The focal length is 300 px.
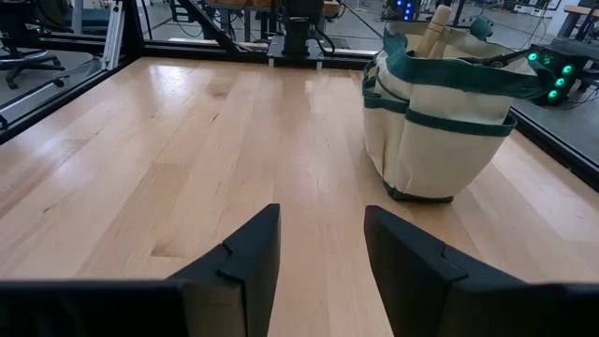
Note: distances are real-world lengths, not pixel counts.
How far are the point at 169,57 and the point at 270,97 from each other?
315 mm

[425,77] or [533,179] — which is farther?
[533,179]

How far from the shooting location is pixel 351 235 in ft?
0.910

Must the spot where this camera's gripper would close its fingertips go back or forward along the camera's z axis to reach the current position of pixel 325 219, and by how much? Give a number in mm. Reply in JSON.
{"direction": "forward", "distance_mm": 183}

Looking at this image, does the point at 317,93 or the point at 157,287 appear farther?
the point at 317,93

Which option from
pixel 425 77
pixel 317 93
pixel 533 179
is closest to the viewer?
pixel 425 77

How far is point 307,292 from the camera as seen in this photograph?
227mm

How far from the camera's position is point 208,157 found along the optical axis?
0.366 metres

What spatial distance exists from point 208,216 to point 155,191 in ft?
0.227

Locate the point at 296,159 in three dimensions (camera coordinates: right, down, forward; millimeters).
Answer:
(-3, -11, 374)

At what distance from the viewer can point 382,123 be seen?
0.311 meters

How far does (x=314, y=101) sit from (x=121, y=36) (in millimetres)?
433

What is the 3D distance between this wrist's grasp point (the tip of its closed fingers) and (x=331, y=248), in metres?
0.163

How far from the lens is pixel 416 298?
7.0cm

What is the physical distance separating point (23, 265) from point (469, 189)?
42.8 cm

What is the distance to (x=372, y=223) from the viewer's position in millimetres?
97

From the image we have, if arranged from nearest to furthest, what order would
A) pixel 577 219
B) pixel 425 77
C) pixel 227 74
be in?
pixel 425 77, pixel 577 219, pixel 227 74

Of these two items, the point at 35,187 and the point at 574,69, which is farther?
the point at 574,69

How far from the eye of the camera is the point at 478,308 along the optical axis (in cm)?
5.0

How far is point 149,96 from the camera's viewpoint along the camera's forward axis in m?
0.502

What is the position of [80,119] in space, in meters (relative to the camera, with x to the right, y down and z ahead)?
(-0.307, -0.069, 0.424)

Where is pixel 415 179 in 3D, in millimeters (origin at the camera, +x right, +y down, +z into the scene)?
(112, 11, 290)

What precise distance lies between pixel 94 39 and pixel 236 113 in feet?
1.536

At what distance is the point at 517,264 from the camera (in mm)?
261

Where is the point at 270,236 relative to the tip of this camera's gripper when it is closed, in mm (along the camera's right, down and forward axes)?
(-18, 0, -28)

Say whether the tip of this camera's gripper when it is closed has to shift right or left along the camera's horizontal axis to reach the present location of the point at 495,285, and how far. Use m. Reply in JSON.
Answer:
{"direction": "right", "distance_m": 0.025}

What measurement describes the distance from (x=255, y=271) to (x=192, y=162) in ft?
1.025
